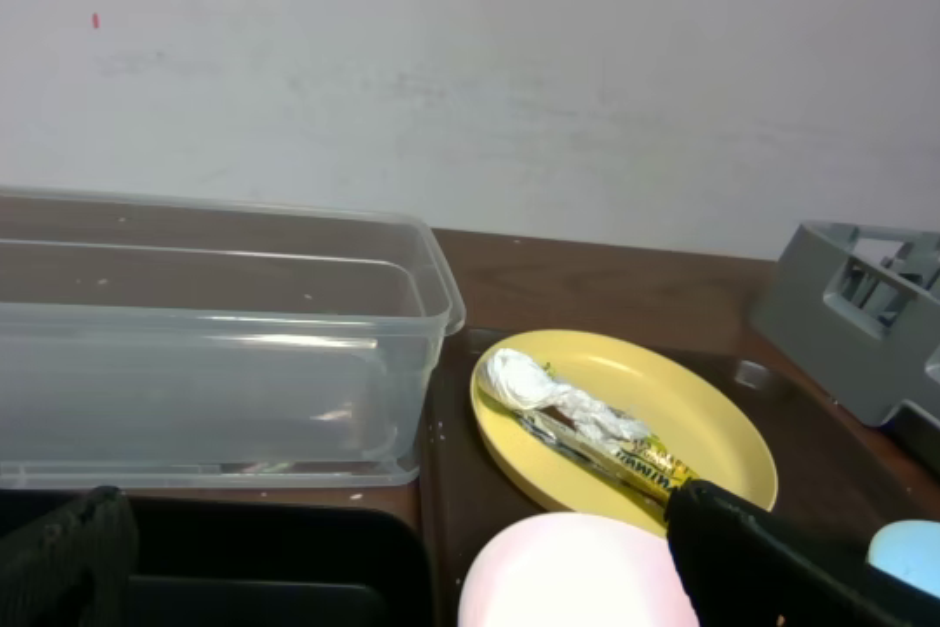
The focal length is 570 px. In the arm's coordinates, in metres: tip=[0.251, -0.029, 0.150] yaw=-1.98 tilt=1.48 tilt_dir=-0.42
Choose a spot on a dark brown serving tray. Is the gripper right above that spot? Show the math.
Dark brown serving tray: at (843, 497)
Going straight down, the gripper lands: below the picture
Gap right in the picture ~ 0.306 m
Gap up in the picture ~ 0.176 m
Picture right, in the arm's axes = (cos(yaw), sin(yaw)) = (cos(-1.98), sin(-1.98)) = (-0.398, -0.917)
Picture up, in the arm's axes = (-sin(yaw), cos(yaw)) = (0.917, -0.398)
Move = gap right * picture right + gap up * picture up = 0.306 * (-0.398, -0.917) + 0.176 * (0.917, -0.398) = (0.040, -0.351) m
Goal = tip + move = (0.251, -0.029) + (0.040, -0.351) = (0.291, -0.380) m
Distance to move = sqrt(0.040**2 + (-0.351)**2) = 0.353 m
Lined up (within 0.02 m)? 0.353 >= 0.02, so no
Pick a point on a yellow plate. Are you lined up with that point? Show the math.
Yellow plate: at (634, 380)
Going straight down, the gripper lands: below the picture
Gap right in the picture ~ 0.197 m
Gap up in the picture ~ 0.263 m
Picture right, in the arm's axes = (cos(yaw), sin(yaw)) = (cos(-1.98), sin(-1.98)) = (-0.398, -0.917)
Picture up, in the arm's axes = (-sin(yaw), cos(yaw)) = (0.917, -0.398)
Move = gap right * picture right + gap up * picture up = 0.197 * (-0.398, -0.917) + 0.263 * (0.917, -0.398) = (0.163, -0.285) m
Goal = tip + move = (0.251, -0.029) + (0.163, -0.285) = (0.414, -0.314) m
Distance to move = sqrt(0.163**2 + (-0.285)**2) = 0.328 m
Lined up (within 0.02 m)? 0.328 >= 0.02, so no
